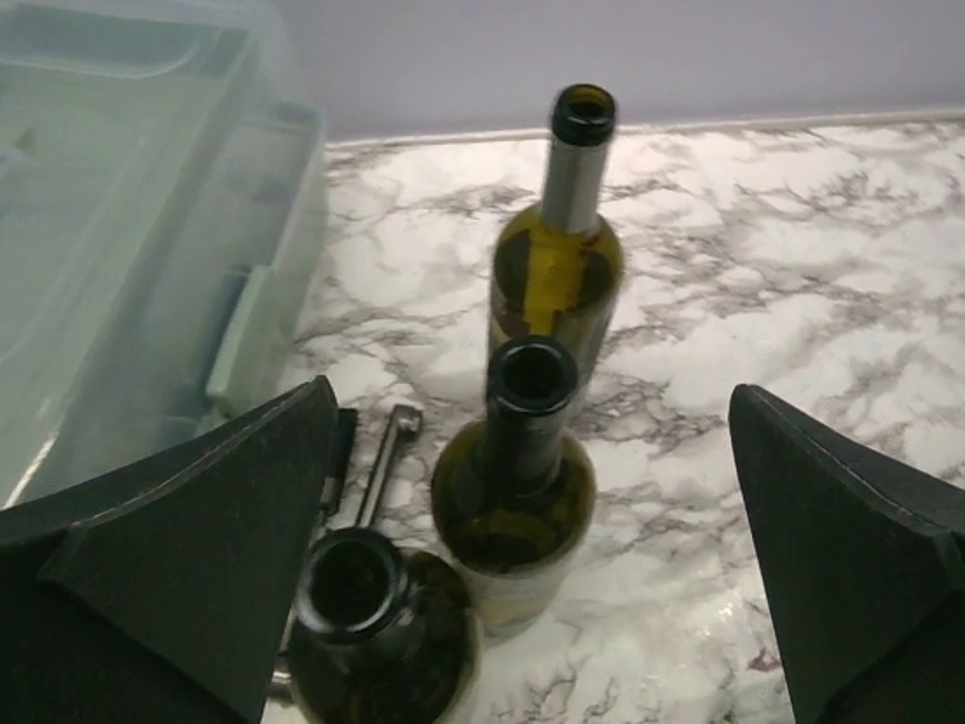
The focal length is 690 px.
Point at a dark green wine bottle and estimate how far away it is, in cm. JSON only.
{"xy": [512, 478], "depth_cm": 25.4}
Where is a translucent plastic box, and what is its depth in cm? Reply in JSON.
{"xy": [163, 135], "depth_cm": 36.3}
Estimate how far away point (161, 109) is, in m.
0.372
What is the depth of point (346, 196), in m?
0.624
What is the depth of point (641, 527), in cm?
48.6
